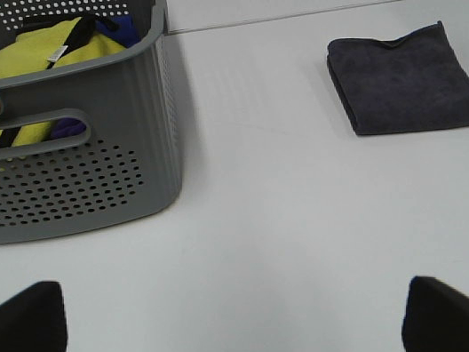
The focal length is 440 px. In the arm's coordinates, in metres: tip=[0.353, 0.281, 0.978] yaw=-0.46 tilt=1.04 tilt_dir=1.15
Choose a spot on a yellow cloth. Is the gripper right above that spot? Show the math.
Yellow cloth: pixel (48, 52)
Where the gripper would land: below the image
Error right in the image ≈ -0.202 m
Error up in the image ≈ 0.358 m
Image right, in the arm's axes = (cos(yaw), sin(yaw)) = (cos(-0.46), sin(-0.46)) = (0.896, -0.444)
Image up, in the arm's axes = (-sin(yaw), cos(yaw)) = (0.444, 0.896)
Move = error right * image right + error up * image up = -0.202 * (0.896, -0.444) + 0.358 * (0.444, 0.896) = (-0.022, 0.410) m
Target = tip + move = (0.353, 0.281) + (-0.022, 0.410) = (0.331, 0.691) m
Length of the move = sqrt((-0.022)^2 + 0.410^2) = 0.411 m
Lined up (within 0.02 m)? 0.411 >= 0.02, so no
